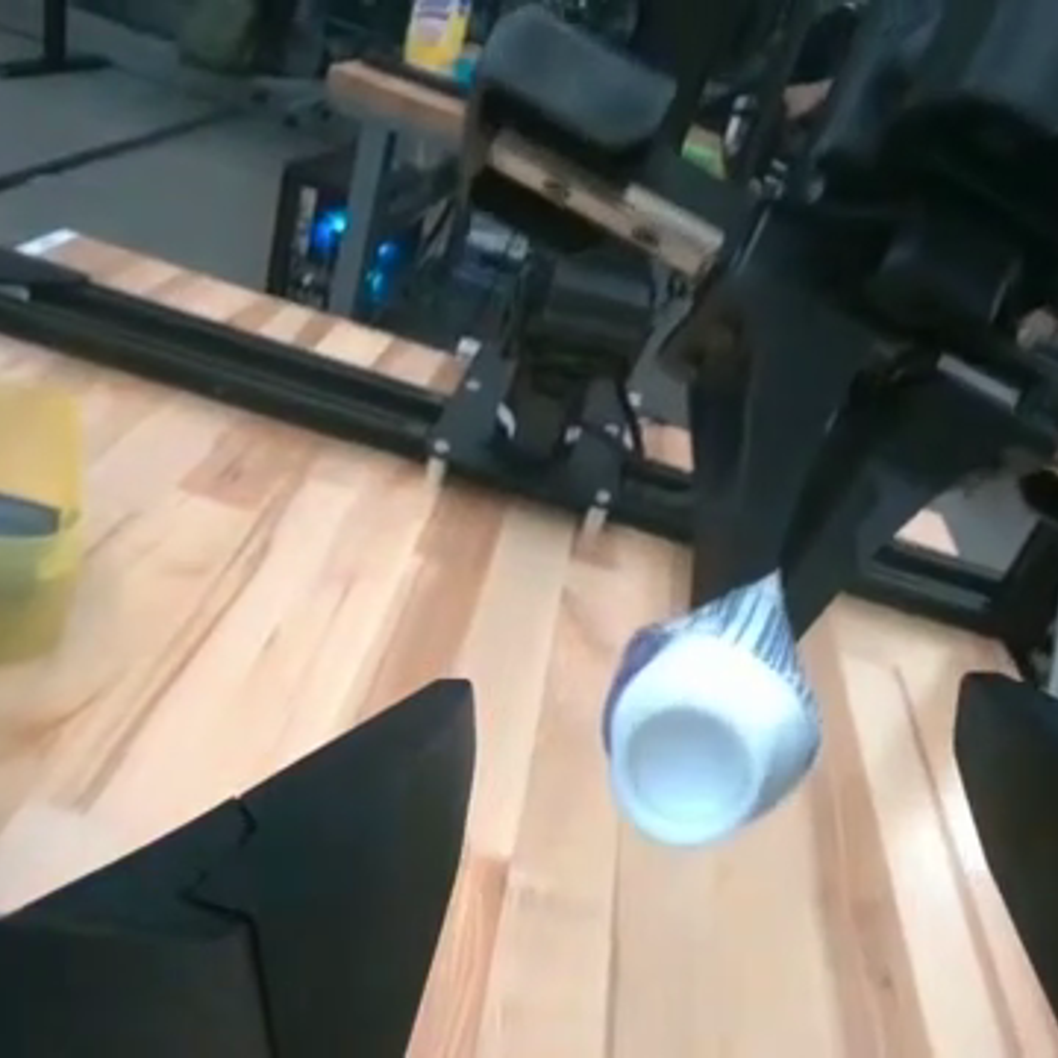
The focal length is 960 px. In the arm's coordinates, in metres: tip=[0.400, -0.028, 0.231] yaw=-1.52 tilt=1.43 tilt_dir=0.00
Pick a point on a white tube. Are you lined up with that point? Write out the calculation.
White tube: pixel (712, 730)
Spot straight below the gripper: below the image
Offset right in the image ≈ 0.004 m
Offset up in the image ≈ 0.014 m
Image right, in the arm's axes = (cos(yaw), sin(yaw)) = (cos(-1.52), sin(-1.52)) = (0.051, -0.999)
Image up, in the arm's axes = (-sin(yaw), cos(yaw)) = (0.999, 0.051)
Move = offset right · image right + offset up · image up = 0.004 · (0.051, -0.999) + 0.014 · (0.999, 0.051) = (0.014, -0.003) m
New position = tip + move = (0.400, -0.028) + (0.014, -0.003) = (0.414, -0.031) m
Distance to move = √(0.014² + (-0.003)²) = 0.014 m
Lined up (within 0.02 m)? 0.014 < 0.02, so yes
